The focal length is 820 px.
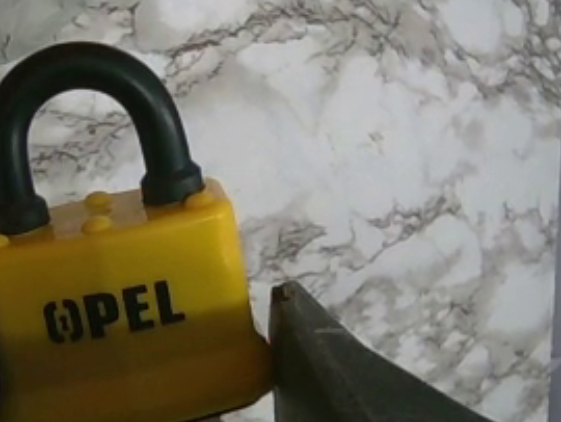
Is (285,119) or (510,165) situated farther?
(510,165)

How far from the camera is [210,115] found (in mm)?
384

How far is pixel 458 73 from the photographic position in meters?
0.547

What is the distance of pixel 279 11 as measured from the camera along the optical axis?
0.413 m

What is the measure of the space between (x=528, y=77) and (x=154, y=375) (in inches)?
21.48

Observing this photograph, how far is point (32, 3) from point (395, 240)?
1.183 feet

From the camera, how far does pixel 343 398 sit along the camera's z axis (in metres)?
0.093

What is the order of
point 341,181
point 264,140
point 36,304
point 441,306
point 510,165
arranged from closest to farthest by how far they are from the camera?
point 36,304
point 264,140
point 341,181
point 441,306
point 510,165

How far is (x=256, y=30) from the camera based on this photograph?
15.79 inches

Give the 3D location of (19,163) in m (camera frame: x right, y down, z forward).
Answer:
(-0.041, -0.008, 0.124)

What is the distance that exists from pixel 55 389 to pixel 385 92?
38.7 cm

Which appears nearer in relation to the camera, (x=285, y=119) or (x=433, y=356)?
(x=285, y=119)

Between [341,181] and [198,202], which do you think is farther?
[341,181]

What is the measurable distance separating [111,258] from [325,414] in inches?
1.72

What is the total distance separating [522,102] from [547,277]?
149mm

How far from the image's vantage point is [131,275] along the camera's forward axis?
0.125 meters

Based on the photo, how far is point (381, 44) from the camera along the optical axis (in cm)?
48.0

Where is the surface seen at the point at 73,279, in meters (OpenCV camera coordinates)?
(-0.032, 0.011, 0.123)

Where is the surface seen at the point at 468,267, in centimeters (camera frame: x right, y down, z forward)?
(12.7, 3.8, 58.2)

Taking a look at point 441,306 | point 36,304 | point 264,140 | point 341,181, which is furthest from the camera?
point 441,306

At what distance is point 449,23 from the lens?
534 mm

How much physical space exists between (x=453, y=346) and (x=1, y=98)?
49.8 cm

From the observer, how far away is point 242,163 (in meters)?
0.403
